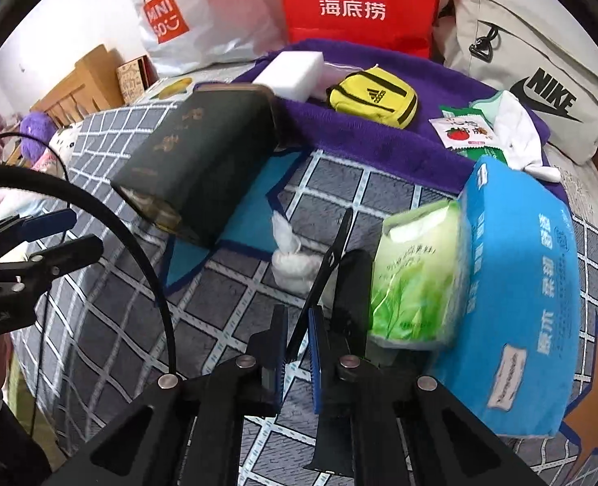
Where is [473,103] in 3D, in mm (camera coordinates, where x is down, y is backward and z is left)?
(-174, -218, -216)

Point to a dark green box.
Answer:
(204, 152)

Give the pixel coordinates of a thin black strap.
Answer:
[325,265]

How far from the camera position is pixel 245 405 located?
64mm

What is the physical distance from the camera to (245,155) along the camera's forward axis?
0.552 feet

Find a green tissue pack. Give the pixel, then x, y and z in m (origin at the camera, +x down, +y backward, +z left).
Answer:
[415,273], at (0.014, -0.109, -0.055)

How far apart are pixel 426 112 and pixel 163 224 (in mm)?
282

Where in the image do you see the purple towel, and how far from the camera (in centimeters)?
(374, 131), 16.3 centimeters

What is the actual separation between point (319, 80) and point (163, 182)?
0.647ft

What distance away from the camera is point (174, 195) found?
12.3 centimetres

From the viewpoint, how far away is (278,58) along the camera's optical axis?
22.1 cm

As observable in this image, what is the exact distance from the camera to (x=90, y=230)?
193 mm

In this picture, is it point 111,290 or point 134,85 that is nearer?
point 111,290

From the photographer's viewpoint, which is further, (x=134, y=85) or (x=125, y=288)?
(x=134, y=85)

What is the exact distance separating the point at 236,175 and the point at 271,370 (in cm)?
13.3

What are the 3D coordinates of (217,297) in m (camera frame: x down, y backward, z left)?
(0.035, -0.152, 0.052)

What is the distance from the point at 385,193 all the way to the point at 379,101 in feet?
0.328

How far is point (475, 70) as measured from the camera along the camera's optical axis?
208 millimetres

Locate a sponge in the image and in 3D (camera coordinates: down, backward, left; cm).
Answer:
(289, 72), at (-16.6, -20.3, 0.9)

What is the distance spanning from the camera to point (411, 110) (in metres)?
0.199

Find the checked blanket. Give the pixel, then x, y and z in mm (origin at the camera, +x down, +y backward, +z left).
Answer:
[232,294], at (32, -153, 42)

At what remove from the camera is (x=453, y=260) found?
97mm

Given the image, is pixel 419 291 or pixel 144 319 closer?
pixel 419 291
